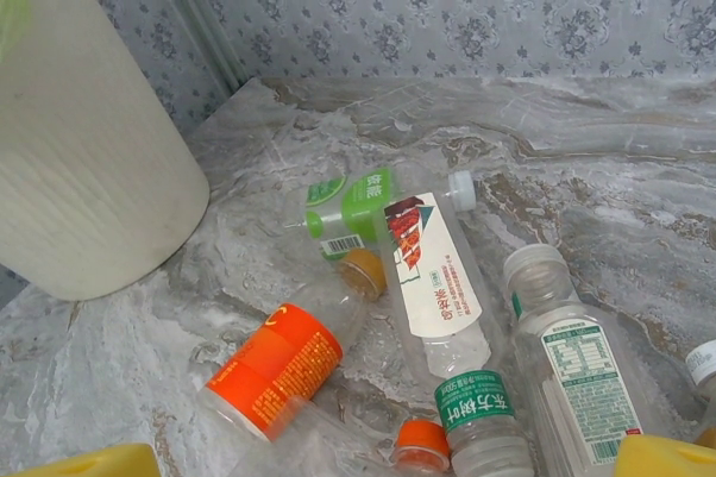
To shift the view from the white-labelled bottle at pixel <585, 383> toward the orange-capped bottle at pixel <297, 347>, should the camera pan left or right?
left
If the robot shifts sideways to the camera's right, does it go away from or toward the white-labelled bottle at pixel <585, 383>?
toward
